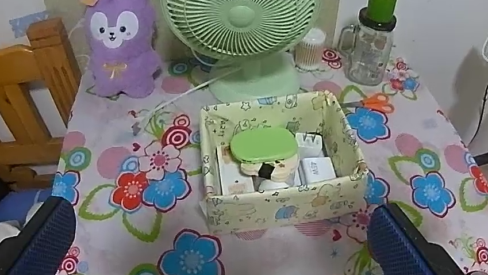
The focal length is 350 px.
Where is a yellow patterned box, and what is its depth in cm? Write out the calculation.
Pixel: (310, 110)
Edges: (272, 97), (289, 224)
Apparent size = sqrt((289 - 272)^2 + (224 - 97)^2) = 128 px
Actual size: about 17.6 cm
Distance = focal length * actual size / apparent size = 350 * 17.6 / 128 = 48.1 cm
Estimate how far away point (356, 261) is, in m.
0.400
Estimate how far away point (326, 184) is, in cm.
38.3
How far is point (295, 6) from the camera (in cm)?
44.1
